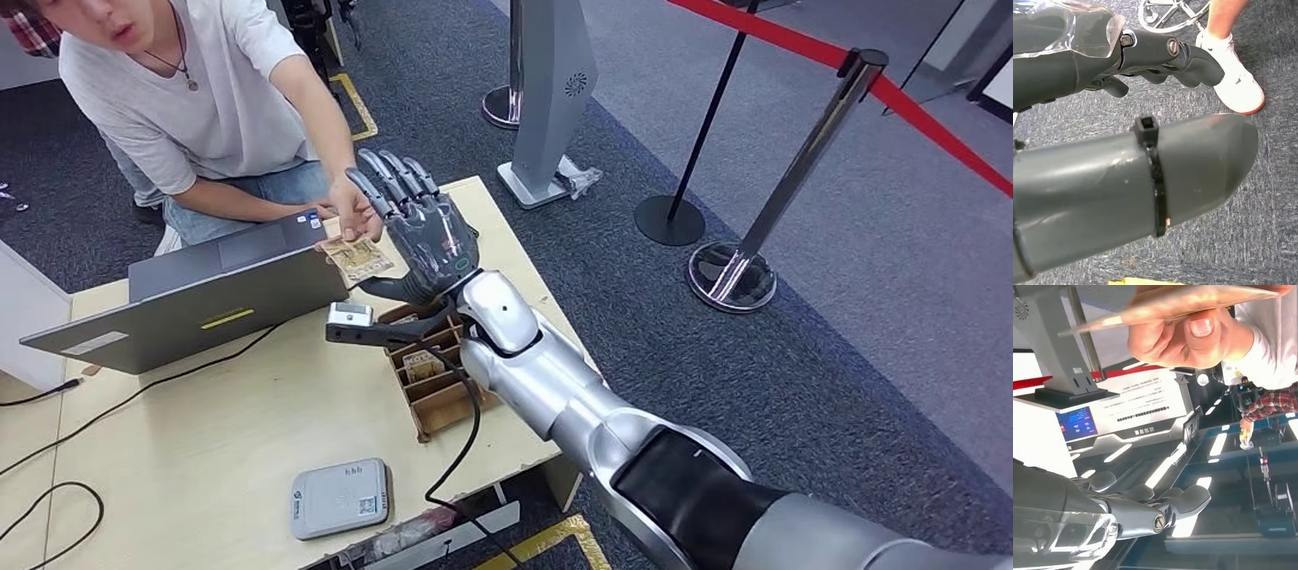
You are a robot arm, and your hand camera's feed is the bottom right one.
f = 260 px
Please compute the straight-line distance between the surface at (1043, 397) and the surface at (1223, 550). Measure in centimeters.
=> About 192 centimeters
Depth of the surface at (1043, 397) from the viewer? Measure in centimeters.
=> About 120 centimeters
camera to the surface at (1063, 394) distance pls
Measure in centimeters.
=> About 124 centimeters
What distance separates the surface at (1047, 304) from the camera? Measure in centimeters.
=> About 129 centimeters
